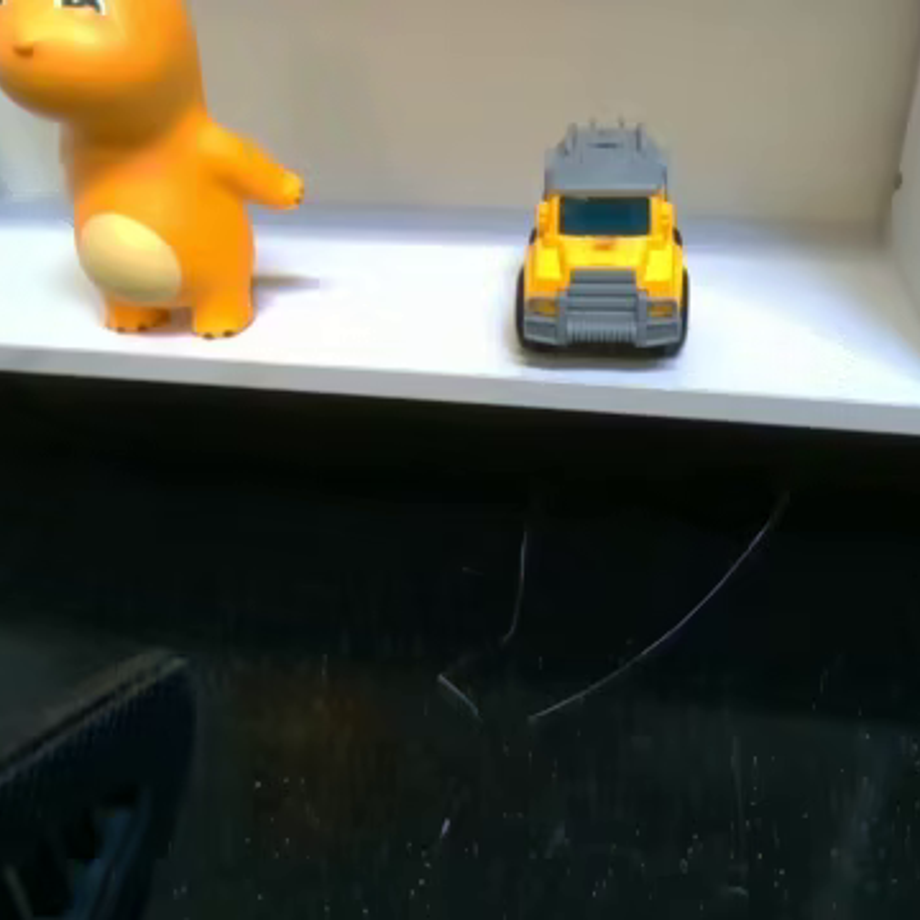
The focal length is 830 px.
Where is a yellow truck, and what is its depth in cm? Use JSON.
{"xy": [601, 295], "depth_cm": 28.0}
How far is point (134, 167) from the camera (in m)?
0.29
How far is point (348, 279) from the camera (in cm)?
38.4
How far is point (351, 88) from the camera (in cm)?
44.4
